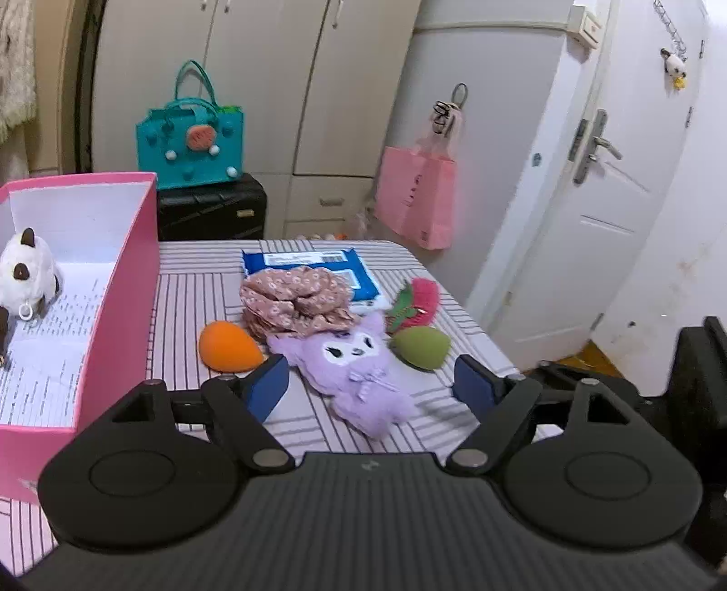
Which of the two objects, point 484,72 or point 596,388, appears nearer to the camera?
point 596,388

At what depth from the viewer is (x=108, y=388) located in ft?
0.425

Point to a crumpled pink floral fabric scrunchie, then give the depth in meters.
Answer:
(296,300), 0.280 meters

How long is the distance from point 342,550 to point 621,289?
1.758 meters

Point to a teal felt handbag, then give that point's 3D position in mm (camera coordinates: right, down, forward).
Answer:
(191, 141), at (-452, -359, 740)

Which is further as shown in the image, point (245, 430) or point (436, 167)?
point (436, 167)

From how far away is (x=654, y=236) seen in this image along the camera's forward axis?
1.107 metres

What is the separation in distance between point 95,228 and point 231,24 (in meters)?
0.858

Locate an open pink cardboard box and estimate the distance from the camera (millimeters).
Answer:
(127,291), 190 millimeters

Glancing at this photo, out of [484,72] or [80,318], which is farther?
[484,72]

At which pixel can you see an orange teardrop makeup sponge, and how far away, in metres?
[230, 346], 0.245 metres

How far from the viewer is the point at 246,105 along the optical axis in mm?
935

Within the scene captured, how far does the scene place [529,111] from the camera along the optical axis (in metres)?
0.693

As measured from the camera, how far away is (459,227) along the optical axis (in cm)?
95.9

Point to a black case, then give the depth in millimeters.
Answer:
[211, 209], 859 millimeters

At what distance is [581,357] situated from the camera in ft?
4.994

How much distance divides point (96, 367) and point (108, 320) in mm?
36

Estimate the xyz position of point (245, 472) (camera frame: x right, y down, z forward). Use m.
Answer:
(-0.025, 0.040, 0.059)

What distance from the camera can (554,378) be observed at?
0.661 feet

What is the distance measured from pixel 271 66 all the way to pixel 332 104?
0.268 m

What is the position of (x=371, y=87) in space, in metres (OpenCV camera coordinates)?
(0.017, -0.707, 1.100)

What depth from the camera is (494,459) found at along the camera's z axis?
0.193 ft

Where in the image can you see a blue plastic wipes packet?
(314, 264)
